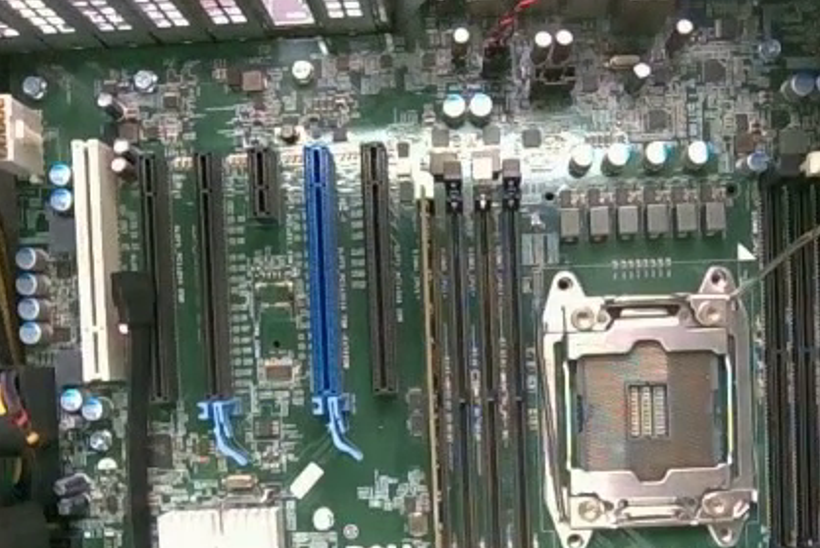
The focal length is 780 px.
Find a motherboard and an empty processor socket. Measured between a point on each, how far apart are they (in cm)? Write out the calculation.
Motherboard: at (275, 315), depth ≈ 28.7 cm
Empty processor socket: at (642, 403), depth ≈ 28.3 cm
Difference across the image ≈ 13.9 cm
Depth difference = 28.7 − 28.3 = 0.4 cm
Total distance = √(difference across the image² + depth difference²) = √(13.9² + 0.4²) = 13.9 cm
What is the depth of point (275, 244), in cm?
28.7
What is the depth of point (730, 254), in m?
0.283
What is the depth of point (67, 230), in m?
0.283
